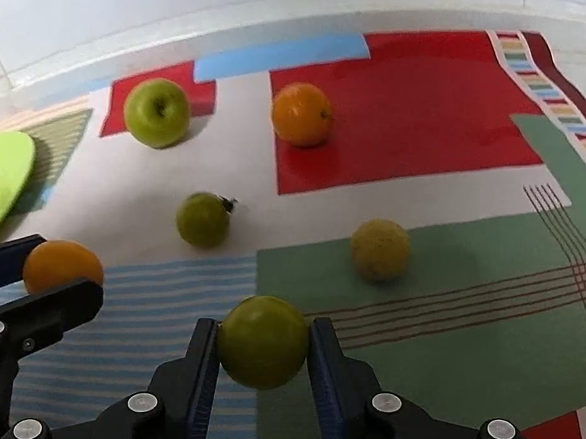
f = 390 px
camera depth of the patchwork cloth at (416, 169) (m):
0.219
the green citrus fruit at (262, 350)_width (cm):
2.7
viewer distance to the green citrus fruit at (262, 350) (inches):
4.2
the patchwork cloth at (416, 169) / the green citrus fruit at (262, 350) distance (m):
0.160
